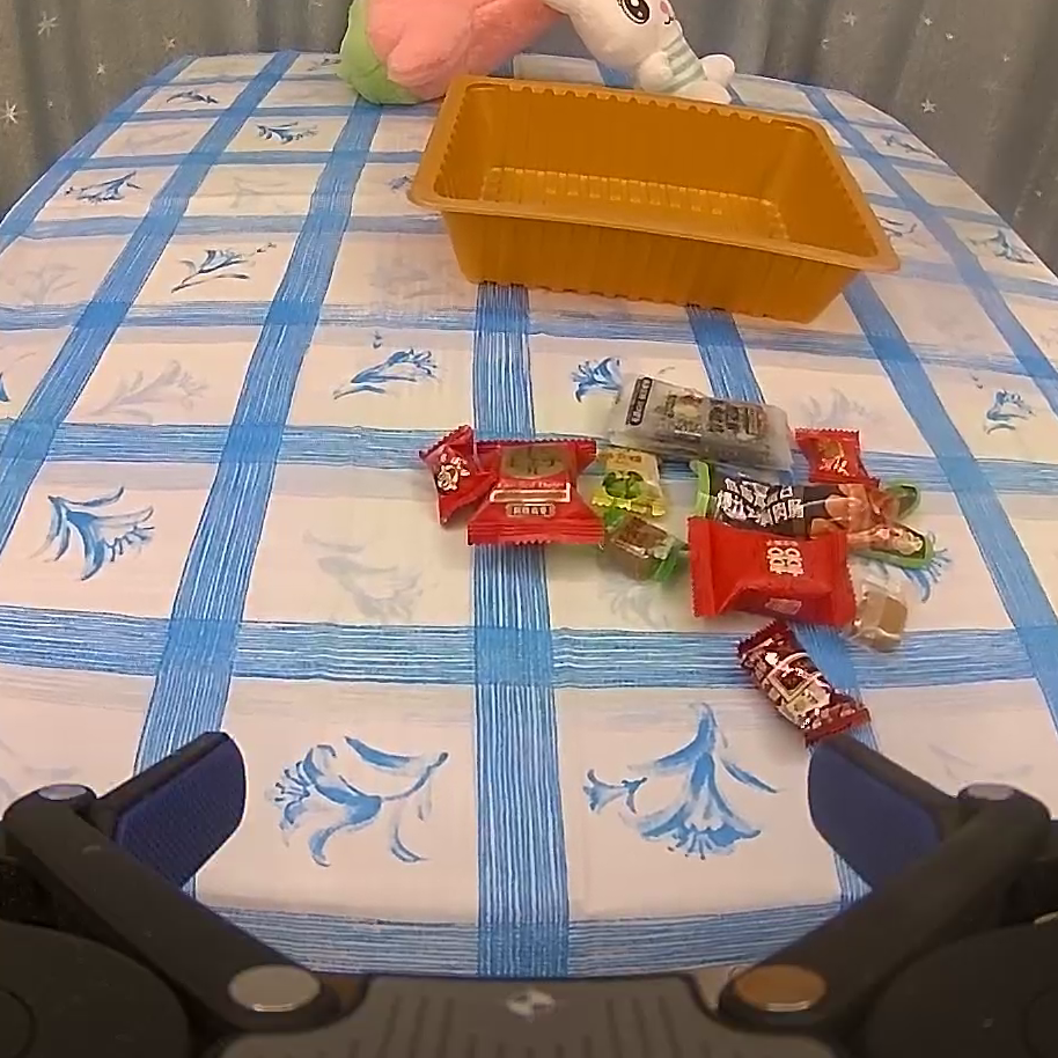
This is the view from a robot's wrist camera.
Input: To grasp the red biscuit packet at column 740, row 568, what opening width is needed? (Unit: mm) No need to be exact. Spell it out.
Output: Thirty-one millimetres.
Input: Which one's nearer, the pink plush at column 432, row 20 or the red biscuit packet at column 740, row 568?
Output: The red biscuit packet.
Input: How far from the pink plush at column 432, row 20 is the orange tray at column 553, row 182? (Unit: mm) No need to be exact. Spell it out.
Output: One hundred eighty-nine millimetres.
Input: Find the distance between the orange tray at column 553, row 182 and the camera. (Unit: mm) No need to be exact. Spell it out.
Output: Five hundred eighty millimetres.
